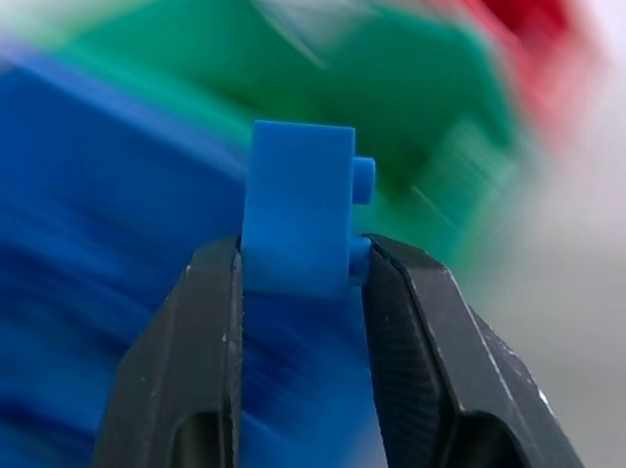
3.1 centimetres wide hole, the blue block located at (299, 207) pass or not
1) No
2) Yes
2
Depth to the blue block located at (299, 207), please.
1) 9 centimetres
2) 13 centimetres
1
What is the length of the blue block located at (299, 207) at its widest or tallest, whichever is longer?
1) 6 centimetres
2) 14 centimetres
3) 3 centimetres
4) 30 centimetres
3
